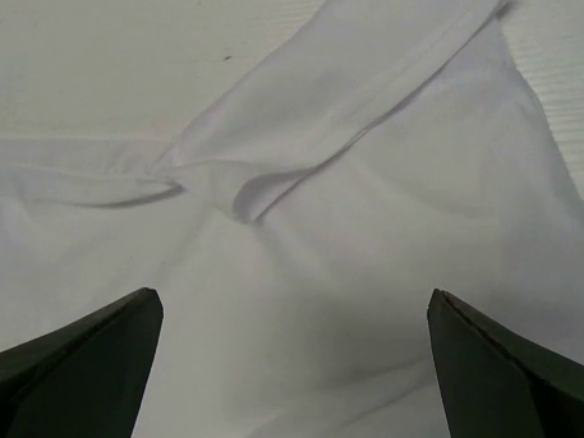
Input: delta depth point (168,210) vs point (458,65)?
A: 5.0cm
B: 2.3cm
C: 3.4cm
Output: A
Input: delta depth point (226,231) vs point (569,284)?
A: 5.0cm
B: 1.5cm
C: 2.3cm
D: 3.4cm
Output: A
